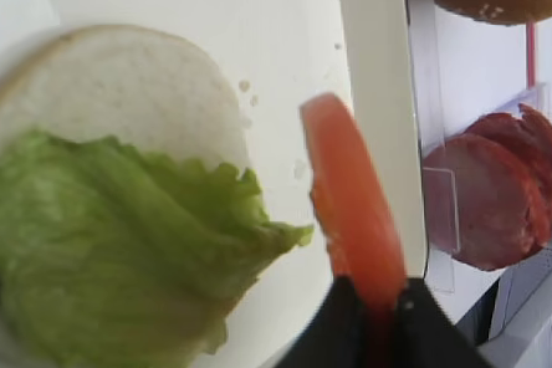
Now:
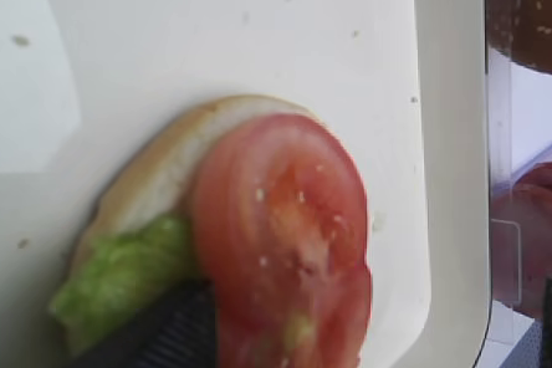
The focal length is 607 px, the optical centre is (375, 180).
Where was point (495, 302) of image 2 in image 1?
[433, 248]
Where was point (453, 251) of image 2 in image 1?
[387, 200]
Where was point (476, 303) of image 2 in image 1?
[414, 245]
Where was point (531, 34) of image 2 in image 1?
out of view
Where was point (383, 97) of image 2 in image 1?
[300, 42]
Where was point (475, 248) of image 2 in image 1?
[408, 195]
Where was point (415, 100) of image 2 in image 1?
[340, 46]
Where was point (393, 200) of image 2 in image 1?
hidden
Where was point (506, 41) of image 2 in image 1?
out of view
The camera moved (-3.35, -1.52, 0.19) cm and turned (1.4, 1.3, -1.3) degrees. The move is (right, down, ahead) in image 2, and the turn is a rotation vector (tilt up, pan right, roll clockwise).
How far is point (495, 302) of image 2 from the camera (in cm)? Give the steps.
Same point in image 1: (433, 248)
Lens distortion: small
Corrected for the turn = (433, 248) rotated by (-1.4, -1.3, 1.3) degrees = (418, 264)
Shift in x = 418 − 495 = -77 px
Pixels from centre = 418 − 375 = 43 px
Depth = (focal length × move right − pixels from centre × move ahead) / shift = (607 × (-3.35) − 43 × 0.19) / (-77) = (-2033.45 − 8.17) / (-77) = -2041.62 / (-77) = 26.5 cm
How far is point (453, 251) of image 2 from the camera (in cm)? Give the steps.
Same point in image 1: (387, 200)
Lens distortion: small
Corrected for the turn = (387, 200) rotated by (-1.4, -1.3, 1.3) degrees = (373, 215)
Shift in x = 373 − 453 = -80 px
Pixels from centre = 373 − 375 = -2 px
Depth = (focal length × move right − pixels from centre × move ahead) / shift = (607 × (-3.35) − (-2) × 0.19) / (-80) = (-2033.45 − (-0.38)) / (-80) = -2033.07 / (-80) = 25.4 cm
